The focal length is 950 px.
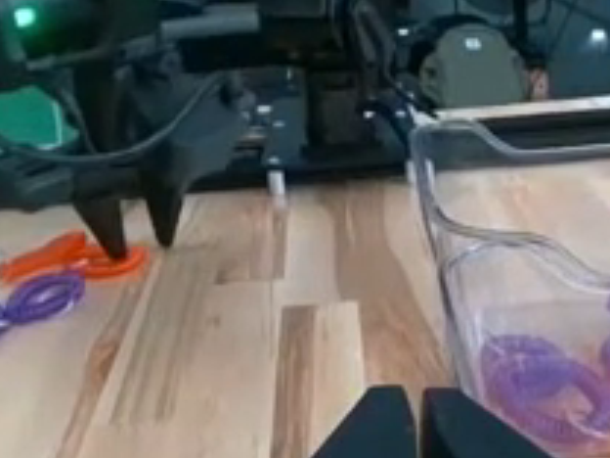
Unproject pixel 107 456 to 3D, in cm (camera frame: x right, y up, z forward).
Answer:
(-8.8, -10.2, 42.6)

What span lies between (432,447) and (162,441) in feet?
1.172

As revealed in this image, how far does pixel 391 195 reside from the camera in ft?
2.340

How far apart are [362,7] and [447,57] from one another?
283.5cm

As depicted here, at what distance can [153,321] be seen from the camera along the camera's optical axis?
54.7cm

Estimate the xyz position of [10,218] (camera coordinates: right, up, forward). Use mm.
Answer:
(-225, 7, 739)

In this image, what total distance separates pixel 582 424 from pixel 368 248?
25.4 centimetres

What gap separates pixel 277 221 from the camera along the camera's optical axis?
682 millimetres

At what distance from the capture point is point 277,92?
870mm

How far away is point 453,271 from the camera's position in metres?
0.356

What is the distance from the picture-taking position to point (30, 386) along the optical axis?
0.490 m

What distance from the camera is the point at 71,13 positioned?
1.671 feet

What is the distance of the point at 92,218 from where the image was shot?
23.63 inches

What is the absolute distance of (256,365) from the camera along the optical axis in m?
0.492

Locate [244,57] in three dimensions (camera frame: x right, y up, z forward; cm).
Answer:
(-6.5, 18.8, 106.1)
